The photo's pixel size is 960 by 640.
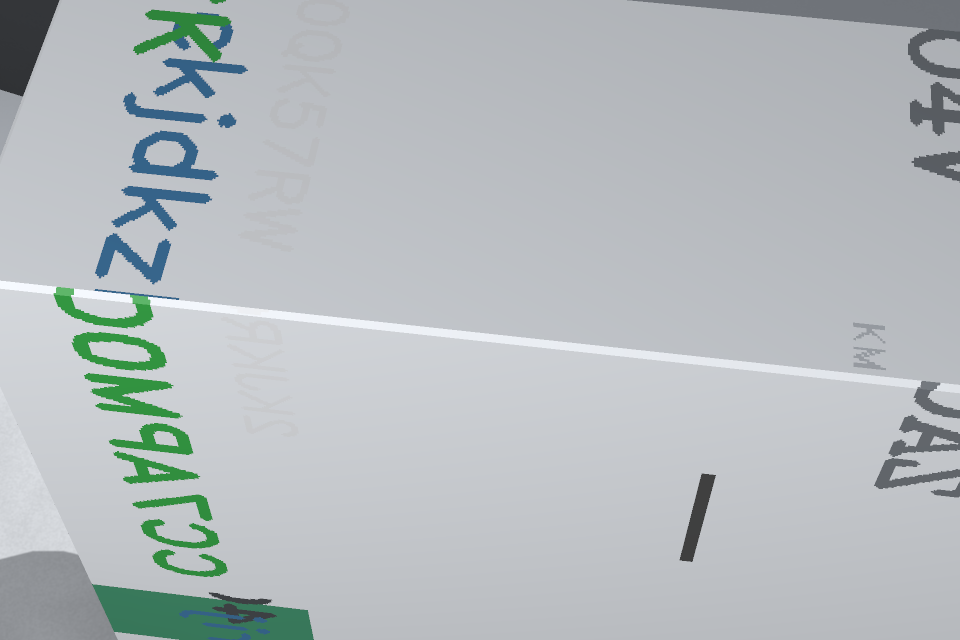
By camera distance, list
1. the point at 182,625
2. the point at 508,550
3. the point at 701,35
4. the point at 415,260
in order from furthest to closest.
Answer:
the point at 182,625 → the point at 508,550 → the point at 701,35 → the point at 415,260

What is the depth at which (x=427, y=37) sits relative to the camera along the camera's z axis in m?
0.245

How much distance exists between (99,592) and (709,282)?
14.6cm

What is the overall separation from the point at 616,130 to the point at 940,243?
0.161ft

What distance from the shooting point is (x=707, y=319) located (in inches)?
8.53

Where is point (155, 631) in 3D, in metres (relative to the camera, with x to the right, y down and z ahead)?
(-0.065, 0.062, 0.318)

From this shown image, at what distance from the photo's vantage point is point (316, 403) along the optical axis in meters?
0.235

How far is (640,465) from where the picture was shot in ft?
0.781

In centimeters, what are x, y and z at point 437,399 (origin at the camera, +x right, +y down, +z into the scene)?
(-0.6, 1.1, 23.0)

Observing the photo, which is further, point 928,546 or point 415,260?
point 928,546

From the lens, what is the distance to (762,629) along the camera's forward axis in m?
0.281

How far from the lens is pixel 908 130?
0.773 ft

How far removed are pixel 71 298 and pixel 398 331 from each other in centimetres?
4.5

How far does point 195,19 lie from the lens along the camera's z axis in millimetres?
247

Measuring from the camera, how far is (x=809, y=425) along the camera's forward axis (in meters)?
0.223

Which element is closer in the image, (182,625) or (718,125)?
(718,125)

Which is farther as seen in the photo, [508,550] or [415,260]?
[508,550]

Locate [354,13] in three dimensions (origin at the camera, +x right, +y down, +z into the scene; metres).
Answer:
(-0.020, -0.048, 0.248)

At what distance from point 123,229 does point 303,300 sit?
29 mm

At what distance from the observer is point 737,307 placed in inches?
8.57

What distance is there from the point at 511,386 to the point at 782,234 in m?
0.044

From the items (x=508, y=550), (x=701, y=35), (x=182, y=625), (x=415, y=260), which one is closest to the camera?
(x=415, y=260)

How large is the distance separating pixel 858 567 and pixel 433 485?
7.0 cm
